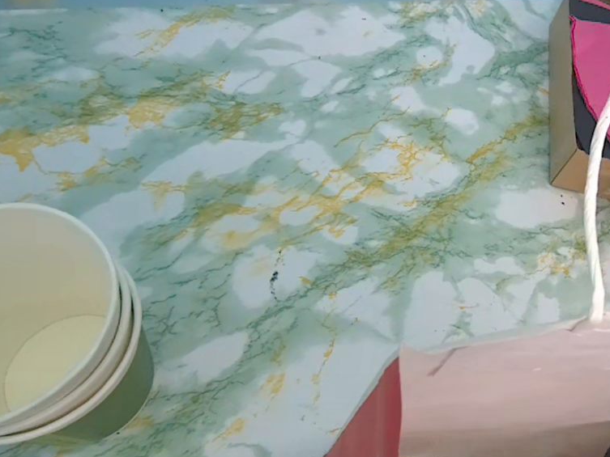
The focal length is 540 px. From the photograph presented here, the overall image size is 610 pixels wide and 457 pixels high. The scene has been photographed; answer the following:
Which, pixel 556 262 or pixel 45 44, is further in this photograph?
pixel 45 44

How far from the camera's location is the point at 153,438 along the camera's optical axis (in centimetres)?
39.5

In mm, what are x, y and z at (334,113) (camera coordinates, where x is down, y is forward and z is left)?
(-96, 498, -28)

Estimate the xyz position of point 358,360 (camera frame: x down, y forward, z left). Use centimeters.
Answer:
(8.8, 41.1, -4.1)

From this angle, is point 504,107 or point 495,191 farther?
point 504,107

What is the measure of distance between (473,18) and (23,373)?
0.46m

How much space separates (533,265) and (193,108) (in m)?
0.30

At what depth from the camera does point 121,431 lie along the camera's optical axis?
0.40 meters

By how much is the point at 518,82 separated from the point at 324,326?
0.992ft

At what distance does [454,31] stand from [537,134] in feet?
0.45

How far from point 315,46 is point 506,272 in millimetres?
264

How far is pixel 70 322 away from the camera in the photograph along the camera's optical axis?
38.2 cm

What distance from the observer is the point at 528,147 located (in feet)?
1.60

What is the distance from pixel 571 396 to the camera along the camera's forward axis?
0.22 metres

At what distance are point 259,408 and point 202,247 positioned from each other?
11.8 centimetres

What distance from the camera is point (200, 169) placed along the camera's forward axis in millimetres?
473

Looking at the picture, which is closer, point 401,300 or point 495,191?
point 401,300

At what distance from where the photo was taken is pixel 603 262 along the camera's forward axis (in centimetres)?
43.9

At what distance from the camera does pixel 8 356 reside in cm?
36.9

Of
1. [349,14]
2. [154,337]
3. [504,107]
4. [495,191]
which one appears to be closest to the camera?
[154,337]

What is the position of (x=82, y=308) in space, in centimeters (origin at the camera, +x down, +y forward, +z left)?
(4.0, 37.6, 11.4)

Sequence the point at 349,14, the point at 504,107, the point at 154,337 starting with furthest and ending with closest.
the point at 349,14, the point at 504,107, the point at 154,337

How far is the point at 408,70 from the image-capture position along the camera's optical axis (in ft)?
1.71
